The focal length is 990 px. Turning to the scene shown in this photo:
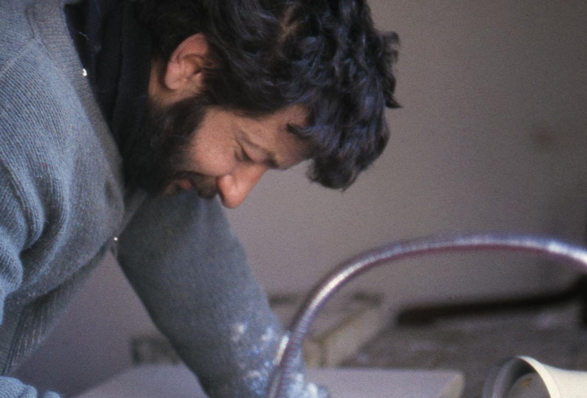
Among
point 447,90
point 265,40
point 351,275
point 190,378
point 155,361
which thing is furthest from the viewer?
point 447,90

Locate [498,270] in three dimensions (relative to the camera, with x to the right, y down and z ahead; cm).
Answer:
(67, 23, 329)

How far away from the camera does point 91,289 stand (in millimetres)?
3446

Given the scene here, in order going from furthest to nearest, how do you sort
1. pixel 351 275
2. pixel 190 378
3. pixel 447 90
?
pixel 447 90 → pixel 190 378 → pixel 351 275

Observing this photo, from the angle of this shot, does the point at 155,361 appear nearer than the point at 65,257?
No

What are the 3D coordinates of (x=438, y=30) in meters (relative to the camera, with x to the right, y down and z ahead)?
(0.47, -0.55, 3.24)

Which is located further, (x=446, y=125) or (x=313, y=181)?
(x=446, y=125)

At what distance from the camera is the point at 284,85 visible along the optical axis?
120 centimetres

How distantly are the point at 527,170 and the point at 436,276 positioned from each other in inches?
18.0

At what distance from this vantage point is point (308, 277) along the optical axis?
339 centimetres

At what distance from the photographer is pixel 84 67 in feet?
3.89

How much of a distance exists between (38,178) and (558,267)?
2.49m

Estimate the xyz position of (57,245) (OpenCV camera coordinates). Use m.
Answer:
(-0.28, 0.05, 1.14)

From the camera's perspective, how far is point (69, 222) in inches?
46.7

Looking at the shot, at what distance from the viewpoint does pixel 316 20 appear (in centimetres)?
124

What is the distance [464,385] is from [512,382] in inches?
18.1

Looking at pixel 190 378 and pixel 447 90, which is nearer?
pixel 190 378

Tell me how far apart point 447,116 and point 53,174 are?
2.35 m

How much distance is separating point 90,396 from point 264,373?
336 mm

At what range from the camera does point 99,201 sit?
125cm

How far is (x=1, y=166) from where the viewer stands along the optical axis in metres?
0.98

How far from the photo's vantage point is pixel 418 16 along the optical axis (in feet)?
10.6

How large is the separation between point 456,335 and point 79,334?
1.71m
